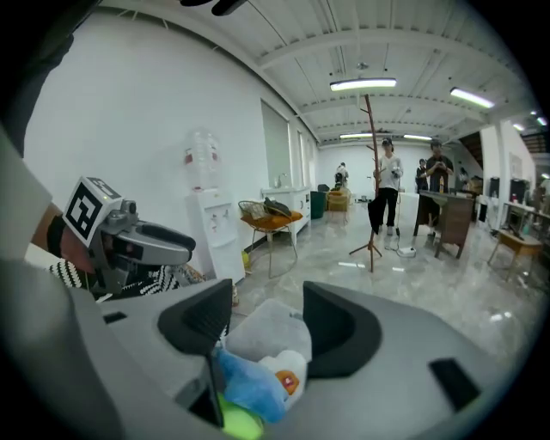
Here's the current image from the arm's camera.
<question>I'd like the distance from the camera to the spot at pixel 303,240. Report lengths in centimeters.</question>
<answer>197.5 centimeters</answer>
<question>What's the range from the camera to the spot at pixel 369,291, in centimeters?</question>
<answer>82.7 centimeters</answer>
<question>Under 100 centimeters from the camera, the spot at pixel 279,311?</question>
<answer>yes</answer>
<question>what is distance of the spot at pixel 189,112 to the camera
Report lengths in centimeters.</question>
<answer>86.2 centimeters</answer>
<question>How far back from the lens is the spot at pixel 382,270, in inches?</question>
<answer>40.2 inches</answer>
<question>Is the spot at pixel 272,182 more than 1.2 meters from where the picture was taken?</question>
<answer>yes</answer>
